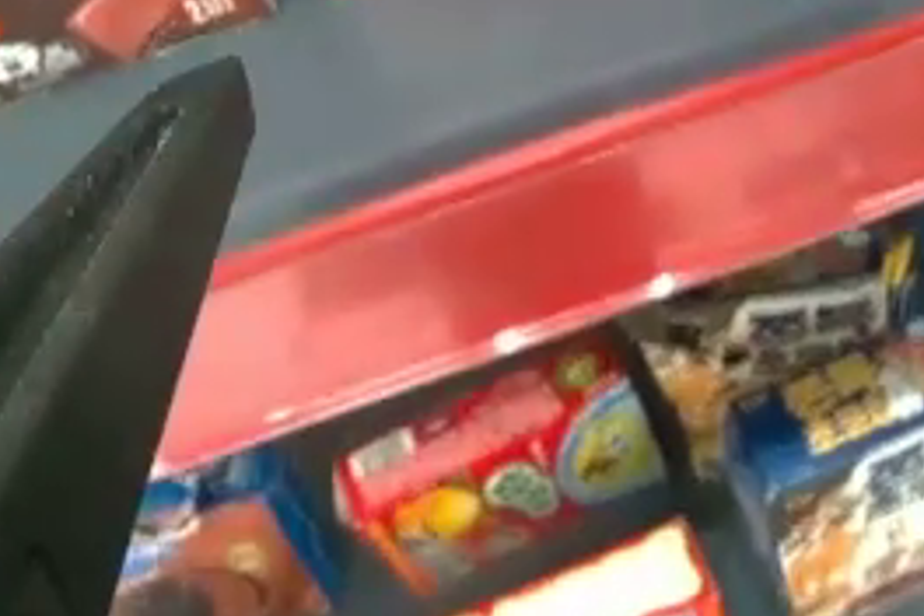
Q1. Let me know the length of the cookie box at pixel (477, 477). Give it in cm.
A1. 14.3

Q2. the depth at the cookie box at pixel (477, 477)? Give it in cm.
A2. 55.8

